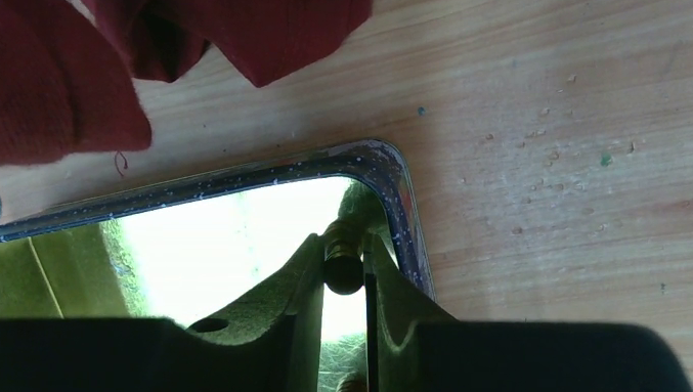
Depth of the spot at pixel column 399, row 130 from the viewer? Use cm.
16.1
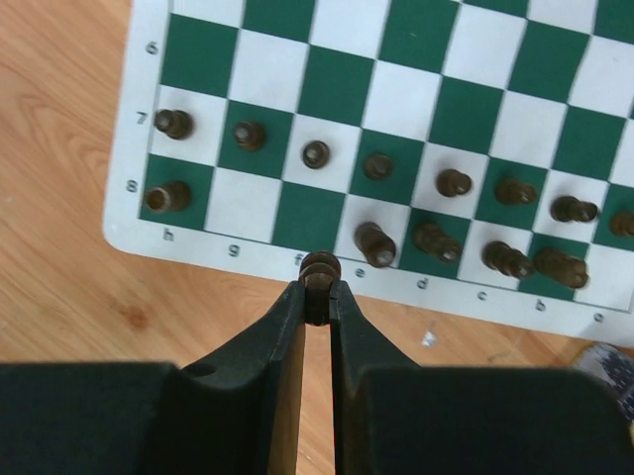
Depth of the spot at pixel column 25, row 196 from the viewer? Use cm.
24.0
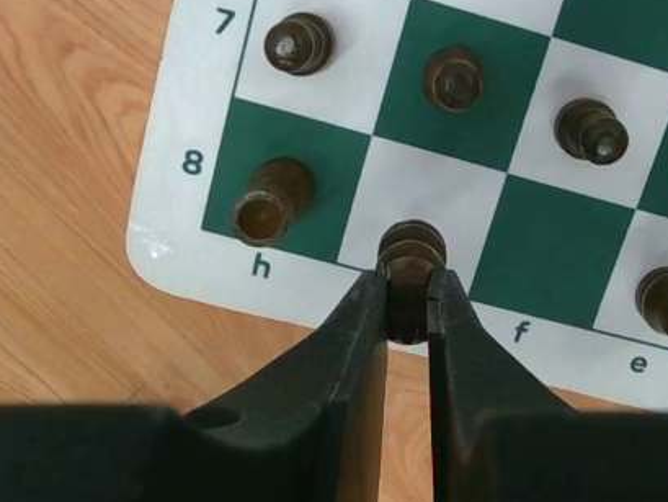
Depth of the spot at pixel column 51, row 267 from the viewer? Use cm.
20.5
